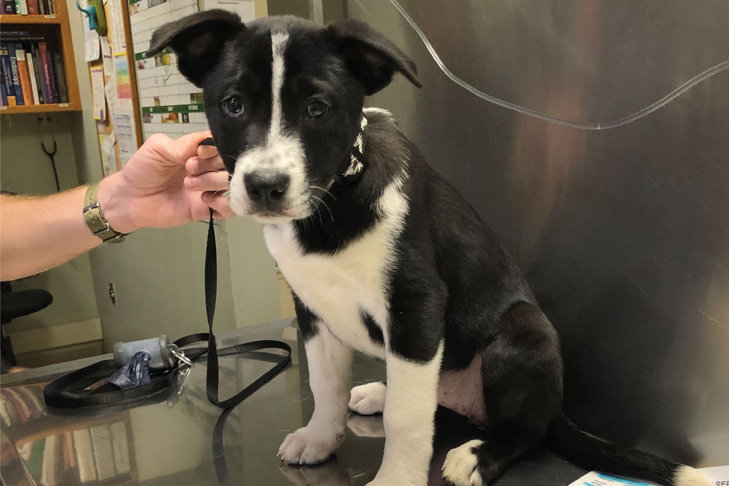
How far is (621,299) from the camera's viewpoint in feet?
3.43

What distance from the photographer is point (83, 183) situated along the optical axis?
3.86 meters

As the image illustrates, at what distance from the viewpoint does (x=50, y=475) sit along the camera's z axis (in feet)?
3.33

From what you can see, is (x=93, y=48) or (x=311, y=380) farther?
(x=93, y=48)

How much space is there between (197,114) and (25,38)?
6.78 feet

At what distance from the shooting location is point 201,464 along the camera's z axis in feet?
3.42

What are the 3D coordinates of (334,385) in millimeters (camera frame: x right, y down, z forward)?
(-56, 262, 1043)

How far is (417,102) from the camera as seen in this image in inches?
56.2

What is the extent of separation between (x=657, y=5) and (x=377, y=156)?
20.2 inches

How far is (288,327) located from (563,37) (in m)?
1.15

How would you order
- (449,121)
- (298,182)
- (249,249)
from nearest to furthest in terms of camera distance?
(298,182) → (449,121) → (249,249)

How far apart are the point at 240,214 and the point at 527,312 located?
56cm

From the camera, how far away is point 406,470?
90cm

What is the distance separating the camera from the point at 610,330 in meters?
1.07

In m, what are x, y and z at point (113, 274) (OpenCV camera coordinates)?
(-1.63, 0.20, 3.68)

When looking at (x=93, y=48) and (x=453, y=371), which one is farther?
(x=93, y=48)

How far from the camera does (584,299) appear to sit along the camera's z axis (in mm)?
1117

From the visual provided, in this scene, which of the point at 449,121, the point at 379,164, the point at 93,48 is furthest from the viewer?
the point at 93,48

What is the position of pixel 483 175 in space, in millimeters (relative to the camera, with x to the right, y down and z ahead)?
(269, -153, 1289)

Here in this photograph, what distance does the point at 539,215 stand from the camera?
1.18 metres

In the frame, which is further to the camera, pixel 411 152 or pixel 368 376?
pixel 368 376

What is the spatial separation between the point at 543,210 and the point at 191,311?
6.56 feet

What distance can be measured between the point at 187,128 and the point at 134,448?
59.3 inches
